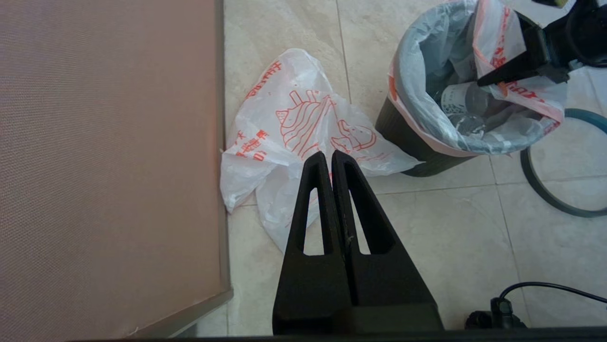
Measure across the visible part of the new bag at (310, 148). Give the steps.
Actual size: about 28.7 cm
Opposite edges: (256, 204), (354, 105)
Size in pixels = sqrt((354 - 256)^2 + (204 - 105)^2) = 139 px
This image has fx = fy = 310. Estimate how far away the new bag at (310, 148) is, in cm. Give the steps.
Distance from the camera = focal length * actual size / size in pixels = 310 * 28.7 / 139 = 64.0 cm
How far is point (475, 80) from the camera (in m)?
0.559
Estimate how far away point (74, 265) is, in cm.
26.2
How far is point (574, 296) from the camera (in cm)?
64.2
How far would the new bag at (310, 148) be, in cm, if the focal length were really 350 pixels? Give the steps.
Distance from the camera = focal length * actual size / size in pixels = 350 * 28.7 / 139 = 72.3 cm
